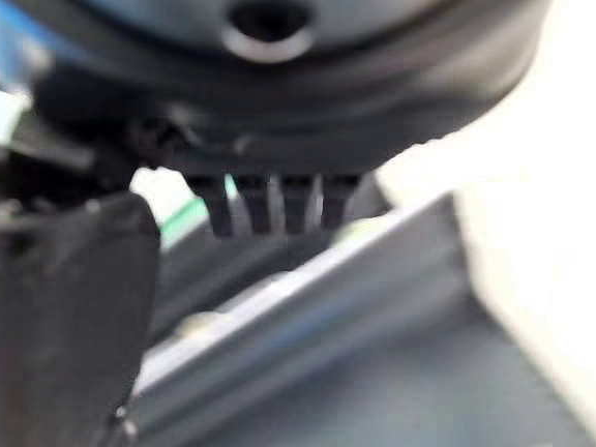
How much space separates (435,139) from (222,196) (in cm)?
6.5

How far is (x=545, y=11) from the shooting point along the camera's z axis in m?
0.050

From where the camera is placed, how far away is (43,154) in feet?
0.165

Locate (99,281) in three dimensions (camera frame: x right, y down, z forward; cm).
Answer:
(-3.8, 1.1, 5.8)

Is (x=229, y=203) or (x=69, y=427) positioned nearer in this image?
(x=69, y=427)

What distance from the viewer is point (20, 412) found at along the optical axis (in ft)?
0.166

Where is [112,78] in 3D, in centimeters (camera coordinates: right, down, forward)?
(-2.8, -2.2, 4.8)

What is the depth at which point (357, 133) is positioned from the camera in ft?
0.205

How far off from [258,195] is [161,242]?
1.41 inches

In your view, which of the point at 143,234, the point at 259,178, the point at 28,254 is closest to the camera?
the point at 28,254

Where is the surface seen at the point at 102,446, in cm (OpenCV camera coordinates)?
(-4.9, 5.6, 7.4)

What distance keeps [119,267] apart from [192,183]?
0.038m

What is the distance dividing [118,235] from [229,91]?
3.5 cm

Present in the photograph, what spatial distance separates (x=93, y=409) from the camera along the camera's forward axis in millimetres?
67

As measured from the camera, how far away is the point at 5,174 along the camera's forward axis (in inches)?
1.98

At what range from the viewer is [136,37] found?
0.144 feet

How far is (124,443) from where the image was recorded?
0.278 ft

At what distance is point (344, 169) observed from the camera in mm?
76

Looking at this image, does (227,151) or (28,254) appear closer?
(28,254)

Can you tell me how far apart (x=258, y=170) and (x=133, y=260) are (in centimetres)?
3.5

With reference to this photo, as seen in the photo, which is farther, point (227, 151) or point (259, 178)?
point (259, 178)

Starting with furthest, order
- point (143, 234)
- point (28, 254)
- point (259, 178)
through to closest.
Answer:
point (259, 178) > point (143, 234) > point (28, 254)

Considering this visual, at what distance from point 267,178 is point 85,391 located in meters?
0.068
